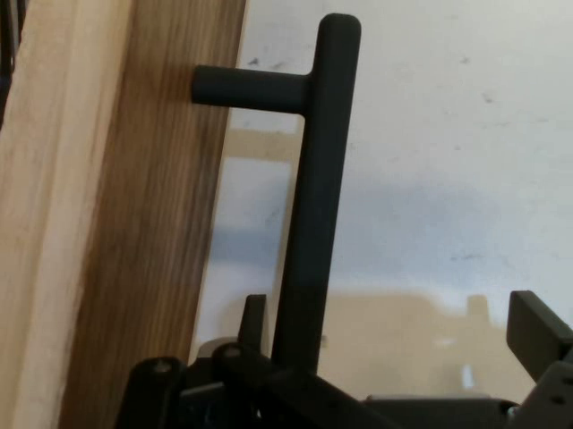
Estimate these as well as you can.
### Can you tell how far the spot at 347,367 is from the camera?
23.3 cm

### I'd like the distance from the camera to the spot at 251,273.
24.6 cm

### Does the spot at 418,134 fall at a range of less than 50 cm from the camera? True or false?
True

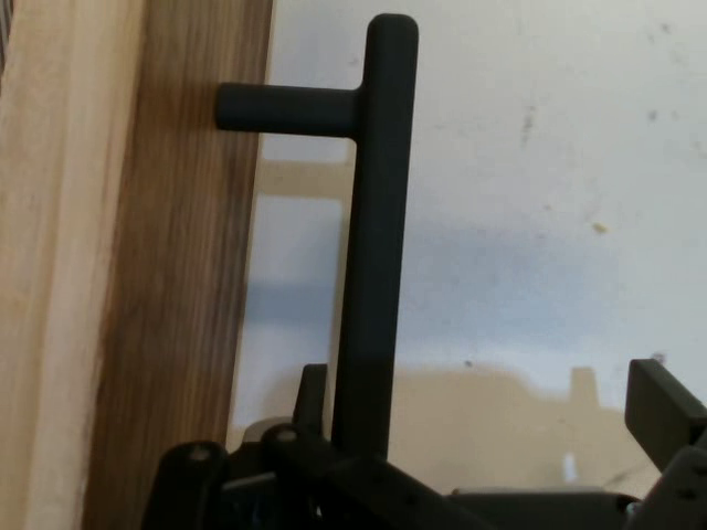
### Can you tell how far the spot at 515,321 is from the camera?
24.0 cm

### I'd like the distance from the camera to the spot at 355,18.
26.6 cm

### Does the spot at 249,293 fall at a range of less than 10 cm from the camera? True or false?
False

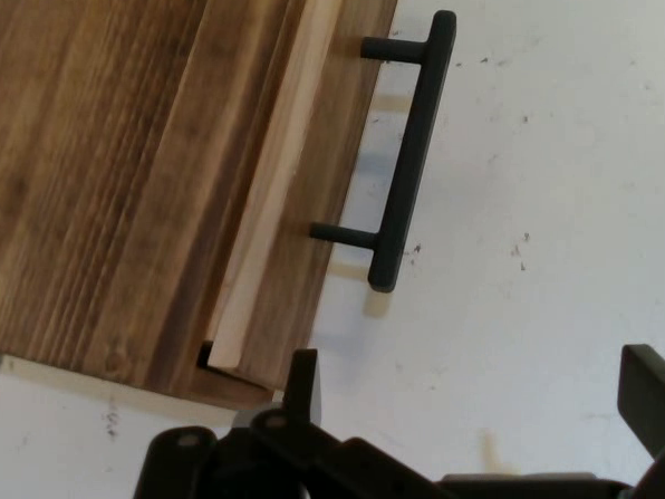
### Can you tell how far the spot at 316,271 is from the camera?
43.6 cm

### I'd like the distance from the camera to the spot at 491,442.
40.5 cm

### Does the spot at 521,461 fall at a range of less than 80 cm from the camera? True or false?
True

